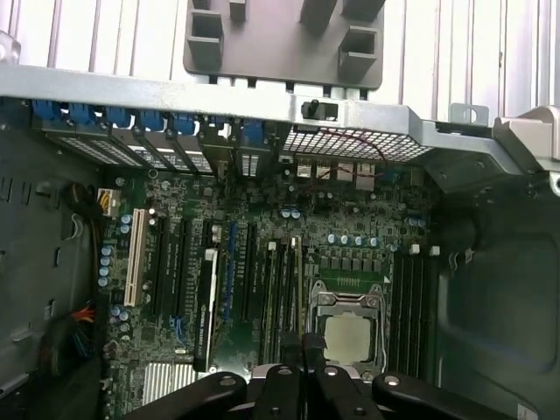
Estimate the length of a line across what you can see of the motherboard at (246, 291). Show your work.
Real size ~ 27.1 cm
Endpoints: (100, 295), (392, 289)
Apparent size = sqrt((392 - 100)**2 + (295 - 289)**2) = 292 px
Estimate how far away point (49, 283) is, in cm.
24.8
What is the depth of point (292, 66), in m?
0.357
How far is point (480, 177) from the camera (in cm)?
24.3
